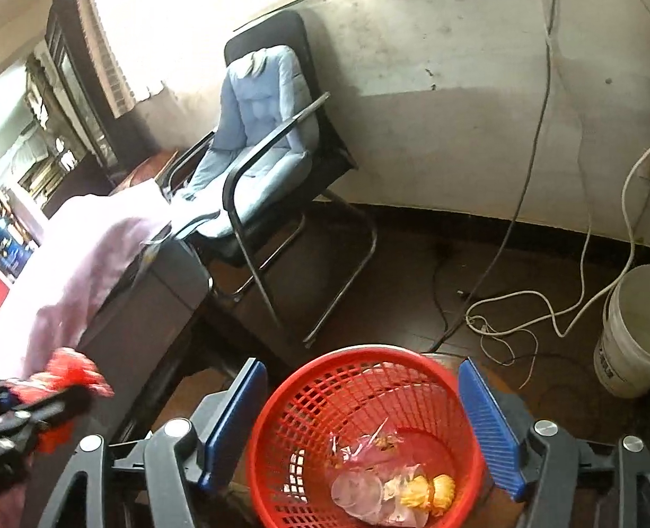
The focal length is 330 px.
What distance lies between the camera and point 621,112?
46.4cm

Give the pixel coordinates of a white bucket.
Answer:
(649, 332)

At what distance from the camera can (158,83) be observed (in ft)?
3.934

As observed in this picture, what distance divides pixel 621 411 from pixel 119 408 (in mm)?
973

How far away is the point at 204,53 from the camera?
40.42 inches

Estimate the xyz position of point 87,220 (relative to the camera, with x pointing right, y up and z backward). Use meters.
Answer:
(-0.257, 0.049, -0.281)

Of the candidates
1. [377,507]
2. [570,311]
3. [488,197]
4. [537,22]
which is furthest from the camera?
[488,197]

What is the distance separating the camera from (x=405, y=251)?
1133 millimetres

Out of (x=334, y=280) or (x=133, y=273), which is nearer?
(x=133, y=273)

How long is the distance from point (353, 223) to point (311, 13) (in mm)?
836

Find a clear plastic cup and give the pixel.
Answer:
[362,492]

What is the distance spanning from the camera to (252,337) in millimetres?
407

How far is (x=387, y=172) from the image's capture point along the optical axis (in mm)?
1056

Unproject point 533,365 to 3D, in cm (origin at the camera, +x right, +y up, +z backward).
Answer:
(53.2, -26.1, -68.7)

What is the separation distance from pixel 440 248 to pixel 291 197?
0.554 metres

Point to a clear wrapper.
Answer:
(362, 448)

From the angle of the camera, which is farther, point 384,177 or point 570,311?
point 384,177

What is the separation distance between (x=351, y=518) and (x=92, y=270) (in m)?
0.368

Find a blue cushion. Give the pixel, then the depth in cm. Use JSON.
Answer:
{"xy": [261, 129], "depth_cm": 99.6}

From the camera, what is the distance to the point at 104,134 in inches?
60.68

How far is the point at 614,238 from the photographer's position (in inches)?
27.25
